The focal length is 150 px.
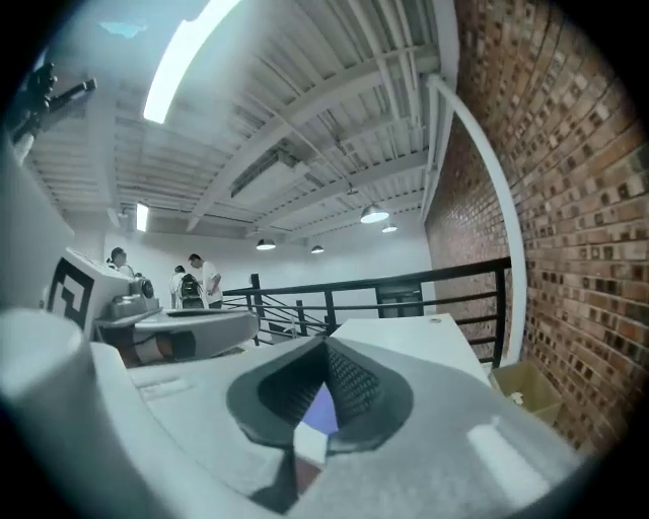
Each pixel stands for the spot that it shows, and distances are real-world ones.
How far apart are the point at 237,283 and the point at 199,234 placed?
6.023 feet

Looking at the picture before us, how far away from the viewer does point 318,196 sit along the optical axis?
331.7 cm

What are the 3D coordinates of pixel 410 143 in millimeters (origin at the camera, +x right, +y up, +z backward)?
(1425, 2015, -2070)

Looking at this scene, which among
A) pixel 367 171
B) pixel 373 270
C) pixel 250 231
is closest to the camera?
pixel 367 171

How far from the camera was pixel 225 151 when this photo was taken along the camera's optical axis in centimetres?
172.3

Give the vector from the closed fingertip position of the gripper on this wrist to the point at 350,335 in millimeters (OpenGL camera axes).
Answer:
(127, -329, -637)

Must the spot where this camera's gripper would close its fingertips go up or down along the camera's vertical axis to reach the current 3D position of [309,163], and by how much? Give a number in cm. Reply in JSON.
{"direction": "up", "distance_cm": 148.5}

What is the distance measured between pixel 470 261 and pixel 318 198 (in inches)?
120.02

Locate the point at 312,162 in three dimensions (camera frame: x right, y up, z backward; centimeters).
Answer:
(-20.7, 144.5, -203.5)

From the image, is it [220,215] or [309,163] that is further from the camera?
[220,215]

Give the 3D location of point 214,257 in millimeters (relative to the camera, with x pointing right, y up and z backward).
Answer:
(-3269, 84, -3901)

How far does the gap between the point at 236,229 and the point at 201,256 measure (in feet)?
4.742

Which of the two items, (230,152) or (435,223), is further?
(435,223)

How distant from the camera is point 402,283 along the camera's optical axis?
1095mm

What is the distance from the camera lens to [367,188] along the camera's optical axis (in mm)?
3662

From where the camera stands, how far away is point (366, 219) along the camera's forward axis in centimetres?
268.0

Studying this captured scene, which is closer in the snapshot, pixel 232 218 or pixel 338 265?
pixel 232 218

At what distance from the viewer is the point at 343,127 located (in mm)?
1724

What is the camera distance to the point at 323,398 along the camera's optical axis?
0.339 metres

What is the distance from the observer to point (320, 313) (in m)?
6.397

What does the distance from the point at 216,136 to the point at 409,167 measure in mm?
3090

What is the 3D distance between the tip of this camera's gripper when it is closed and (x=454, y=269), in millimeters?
1213

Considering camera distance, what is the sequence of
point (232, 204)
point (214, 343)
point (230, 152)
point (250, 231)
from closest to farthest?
point (214, 343)
point (230, 152)
point (232, 204)
point (250, 231)

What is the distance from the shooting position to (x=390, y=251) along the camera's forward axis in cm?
596.0

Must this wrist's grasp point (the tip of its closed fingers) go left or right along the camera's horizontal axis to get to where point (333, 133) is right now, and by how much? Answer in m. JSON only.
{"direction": "right", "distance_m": 0.094}

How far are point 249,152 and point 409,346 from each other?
2.404m

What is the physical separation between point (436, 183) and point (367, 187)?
1663 millimetres
